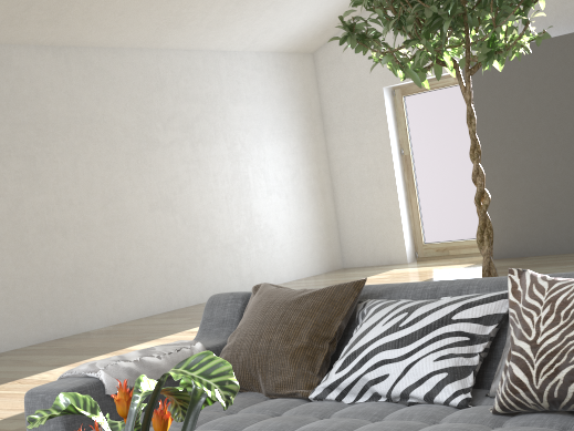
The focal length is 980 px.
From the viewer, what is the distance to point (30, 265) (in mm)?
9053

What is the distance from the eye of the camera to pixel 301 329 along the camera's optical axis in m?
3.00

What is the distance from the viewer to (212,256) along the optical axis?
1083 cm

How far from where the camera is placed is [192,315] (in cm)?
955

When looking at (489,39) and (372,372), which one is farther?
(489,39)

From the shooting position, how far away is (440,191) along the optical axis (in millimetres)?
11767

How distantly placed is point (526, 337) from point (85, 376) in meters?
1.39

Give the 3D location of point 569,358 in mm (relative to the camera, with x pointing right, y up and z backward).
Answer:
(640, -324, -2221)

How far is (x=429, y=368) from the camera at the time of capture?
2588 millimetres

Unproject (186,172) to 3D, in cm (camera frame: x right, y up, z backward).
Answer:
(-109, 47, -1065)

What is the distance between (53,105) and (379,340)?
7271 millimetres

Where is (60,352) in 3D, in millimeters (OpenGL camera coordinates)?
(-1873, -1133, -8124)

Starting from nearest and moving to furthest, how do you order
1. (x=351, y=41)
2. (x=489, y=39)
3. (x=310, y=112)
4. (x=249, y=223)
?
(x=489, y=39)
(x=351, y=41)
(x=249, y=223)
(x=310, y=112)

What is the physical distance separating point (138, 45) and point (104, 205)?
5.77 feet

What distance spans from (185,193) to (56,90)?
6.11 feet

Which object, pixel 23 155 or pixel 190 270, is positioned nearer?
pixel 23 155

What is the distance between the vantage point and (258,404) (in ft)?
9.50

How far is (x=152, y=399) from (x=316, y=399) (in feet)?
5.00

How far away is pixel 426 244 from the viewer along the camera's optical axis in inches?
471

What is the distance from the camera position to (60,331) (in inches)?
363

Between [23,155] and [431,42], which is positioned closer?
[431,42]

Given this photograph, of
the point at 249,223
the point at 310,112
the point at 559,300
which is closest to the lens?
the point at 559,300

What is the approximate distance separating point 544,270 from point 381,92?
3.77 metres
